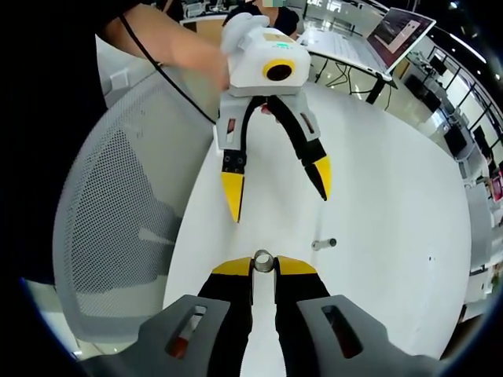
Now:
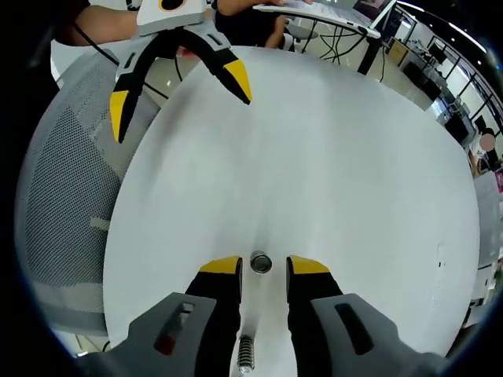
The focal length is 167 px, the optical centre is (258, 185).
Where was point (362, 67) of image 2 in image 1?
[370, 97]
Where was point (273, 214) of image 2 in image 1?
[319, 221]
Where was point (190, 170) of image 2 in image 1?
[260, 190]
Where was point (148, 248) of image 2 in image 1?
[228, 250]
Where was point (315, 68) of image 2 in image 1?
[337, 103]
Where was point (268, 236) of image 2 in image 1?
[317, 235]
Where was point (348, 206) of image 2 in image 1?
[363, 215]
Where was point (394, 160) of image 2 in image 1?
[394, 181]
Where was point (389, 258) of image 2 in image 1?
[390, 250]
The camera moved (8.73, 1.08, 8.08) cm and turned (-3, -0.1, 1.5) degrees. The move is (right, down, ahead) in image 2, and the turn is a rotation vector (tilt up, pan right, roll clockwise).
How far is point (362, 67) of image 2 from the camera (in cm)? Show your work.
Match in image 1: (370, 97)
Lens distortion: too large to triangulate
Estimated depth ≈ 37.2 cm
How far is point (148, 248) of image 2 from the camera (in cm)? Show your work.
Match in image 1: (228, 250)
Lens distortion: too large to triangulate
Estimated depth ≈ 15.6 cm
